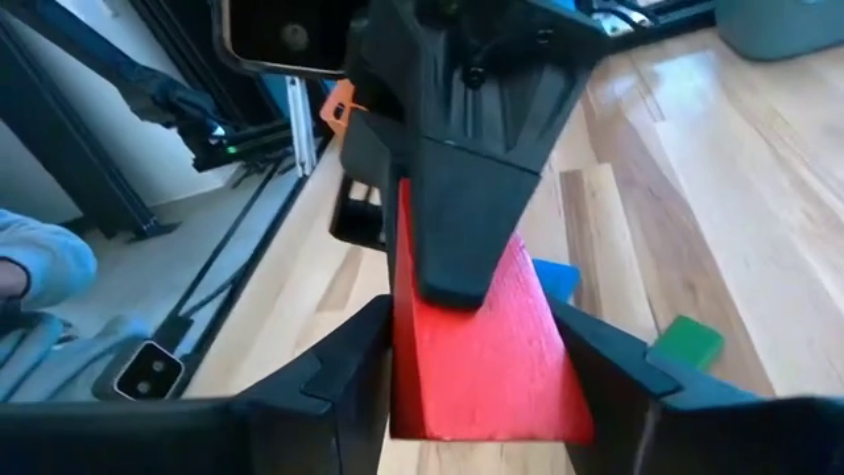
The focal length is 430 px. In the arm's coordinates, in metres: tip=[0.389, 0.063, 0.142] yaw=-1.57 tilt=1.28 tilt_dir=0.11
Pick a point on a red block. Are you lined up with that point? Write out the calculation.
Red block: at (478, 346)
Spot straight below the gripper: (471, 311)
Gap right in the picture ≈ 0.004 m
Gap up in the picture ≈ -0.023 m
Picture right, in the arm's axes = (cos(yaw), sin(yaw)) = (cos(-1.57), sin(-1.57)) = (0.001, -1.000)
Picture up, in the arm's axes = (-sin(yaw), cos(yaw)) = (1.000, 0.001)
Move = gap right × picture right + gap up × picture up = 0.004 × (0.001, -1.000) + (-0.023) × (1.000, 0.001) = (-0.023, -0.004) m
Goal = tip + move = (0.389, 0.063) + (-0.023, -0.004) = (0.366, 0.059) m
Length of the move = √((-0.023)² + (-0.004)²) = 0.023 m
Lined up (within 0.02 m)? 0.023 ≥ 0.02, so no
